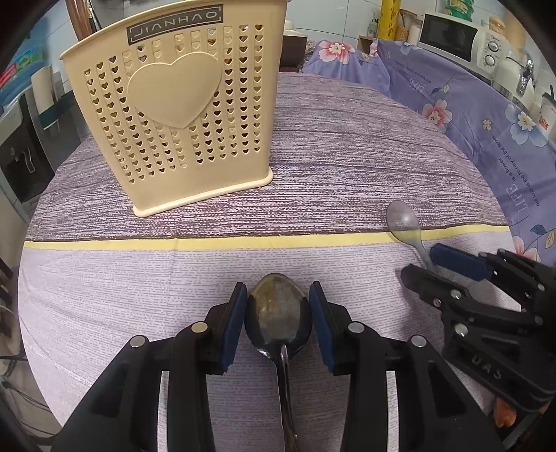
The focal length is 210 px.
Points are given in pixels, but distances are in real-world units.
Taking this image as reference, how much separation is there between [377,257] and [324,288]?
5.0cm

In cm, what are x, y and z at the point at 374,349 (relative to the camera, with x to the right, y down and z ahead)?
(3.5, 4.2, 6.4)

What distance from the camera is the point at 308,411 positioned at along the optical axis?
0.086 metres

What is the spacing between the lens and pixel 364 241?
155mm

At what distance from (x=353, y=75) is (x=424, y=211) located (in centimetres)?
68.8

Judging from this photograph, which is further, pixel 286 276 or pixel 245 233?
pixel 245 233

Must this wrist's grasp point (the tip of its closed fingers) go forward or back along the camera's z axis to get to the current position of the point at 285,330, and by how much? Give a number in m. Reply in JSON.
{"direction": "back", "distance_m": 0.029}

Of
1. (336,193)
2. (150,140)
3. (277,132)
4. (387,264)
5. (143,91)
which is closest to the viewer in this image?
(143,91)

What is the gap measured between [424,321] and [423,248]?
0.212ft

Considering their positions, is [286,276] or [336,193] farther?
[336,193]

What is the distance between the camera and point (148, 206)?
0.157 m

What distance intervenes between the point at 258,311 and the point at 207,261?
2.10 inches

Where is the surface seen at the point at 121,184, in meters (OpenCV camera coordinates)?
(-0.122, -0.038, 0.129)

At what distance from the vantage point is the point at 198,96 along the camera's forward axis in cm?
10.2

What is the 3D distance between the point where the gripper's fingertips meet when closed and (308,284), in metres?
0.020

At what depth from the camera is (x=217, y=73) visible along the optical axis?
0.310ft

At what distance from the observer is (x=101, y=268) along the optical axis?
0.128 m

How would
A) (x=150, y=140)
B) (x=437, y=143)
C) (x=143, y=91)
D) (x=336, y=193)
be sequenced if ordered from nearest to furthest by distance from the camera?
(x=143, y=91) → (x=150, y=140) → (x=336, y=193) → (x=437, y=143)

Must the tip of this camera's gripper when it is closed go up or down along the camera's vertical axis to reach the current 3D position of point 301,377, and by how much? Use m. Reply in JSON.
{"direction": "down", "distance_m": 0.045}

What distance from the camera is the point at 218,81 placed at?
0.325 ft

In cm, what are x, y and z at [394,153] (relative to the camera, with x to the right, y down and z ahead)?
(15.4, -10.6, 23.8)

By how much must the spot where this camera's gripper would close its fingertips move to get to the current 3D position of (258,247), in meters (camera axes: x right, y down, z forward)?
(-0.014, -0.025, 0.017)

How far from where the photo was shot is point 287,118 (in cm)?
27.2

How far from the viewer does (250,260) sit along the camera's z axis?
142 mm

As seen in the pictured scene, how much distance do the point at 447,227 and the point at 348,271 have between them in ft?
0.427

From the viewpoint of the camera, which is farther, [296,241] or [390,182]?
[390,182]

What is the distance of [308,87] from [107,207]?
1.410 feet
